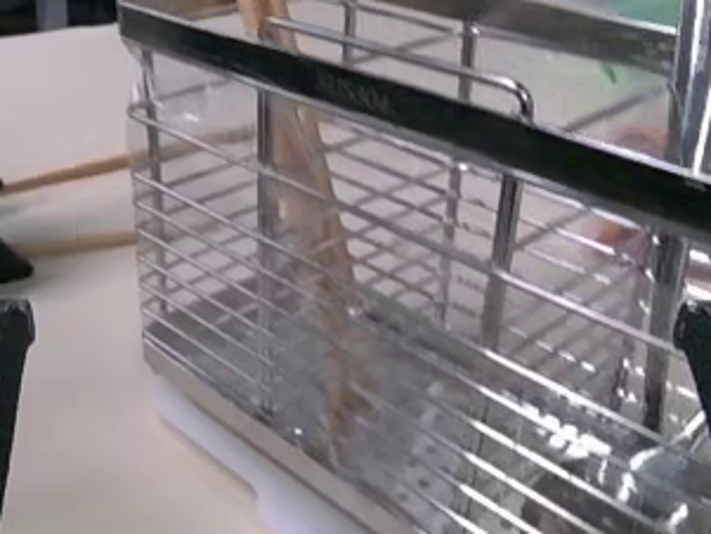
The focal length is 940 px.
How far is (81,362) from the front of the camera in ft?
1.135

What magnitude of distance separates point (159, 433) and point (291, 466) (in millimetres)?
58

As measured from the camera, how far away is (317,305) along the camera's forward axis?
0.827 ft

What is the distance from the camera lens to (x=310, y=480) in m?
0.275

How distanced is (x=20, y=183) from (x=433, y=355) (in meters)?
0.314

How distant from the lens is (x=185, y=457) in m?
0.302

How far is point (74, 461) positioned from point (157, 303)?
0.194 feet

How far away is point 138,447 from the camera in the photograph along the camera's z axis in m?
0.305

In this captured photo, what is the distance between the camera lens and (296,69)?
21.4 cm

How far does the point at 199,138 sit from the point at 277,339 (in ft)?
0.202

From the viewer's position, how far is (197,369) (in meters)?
0.301

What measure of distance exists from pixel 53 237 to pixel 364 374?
0.239 meters

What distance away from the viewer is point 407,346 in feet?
0.770

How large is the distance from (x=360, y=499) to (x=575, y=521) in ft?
0.219

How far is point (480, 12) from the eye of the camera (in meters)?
0.264

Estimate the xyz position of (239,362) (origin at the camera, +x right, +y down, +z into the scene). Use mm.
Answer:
(-36, 30, 286)

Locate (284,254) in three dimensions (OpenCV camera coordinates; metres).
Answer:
(-0.019, -0.003, 0.249)

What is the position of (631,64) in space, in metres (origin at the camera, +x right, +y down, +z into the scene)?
(0.069, -0.051, 0.247)
